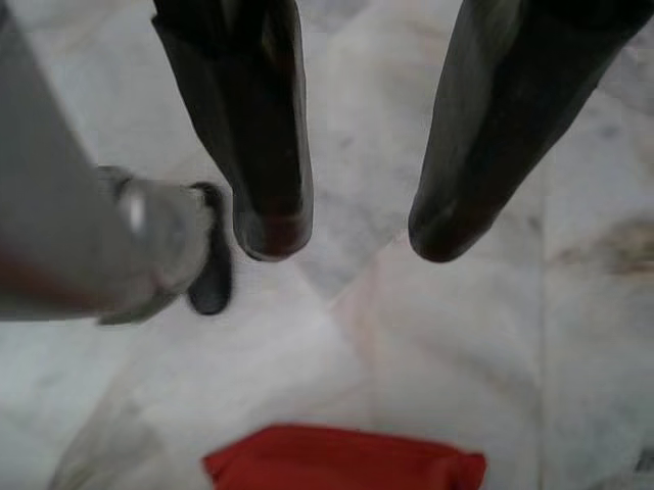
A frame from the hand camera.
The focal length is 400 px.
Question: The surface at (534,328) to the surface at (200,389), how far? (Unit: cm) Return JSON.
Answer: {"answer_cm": 51.8}

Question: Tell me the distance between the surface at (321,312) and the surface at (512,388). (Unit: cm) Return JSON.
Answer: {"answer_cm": 31.7}

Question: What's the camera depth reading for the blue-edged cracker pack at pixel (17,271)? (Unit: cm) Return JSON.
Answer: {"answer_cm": null}

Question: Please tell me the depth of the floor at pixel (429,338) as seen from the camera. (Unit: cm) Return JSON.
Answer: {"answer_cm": 61.7}

